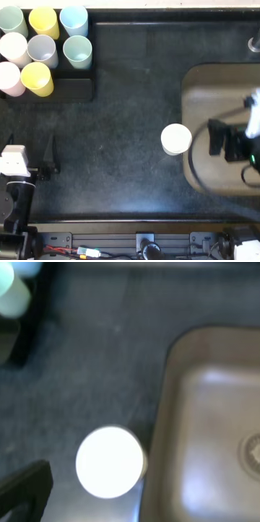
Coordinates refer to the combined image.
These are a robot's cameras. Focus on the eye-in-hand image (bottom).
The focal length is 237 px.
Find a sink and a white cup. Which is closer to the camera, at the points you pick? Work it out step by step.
Sink: at (224, 399), depth: about 37.5 cm
White cup: at (110, 462), depth: about 25.2 cm
Depths: 25.2 < 37.5
Closer: white cup
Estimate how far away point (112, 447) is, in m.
0.258
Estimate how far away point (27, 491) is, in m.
0.081
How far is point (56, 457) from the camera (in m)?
0.355
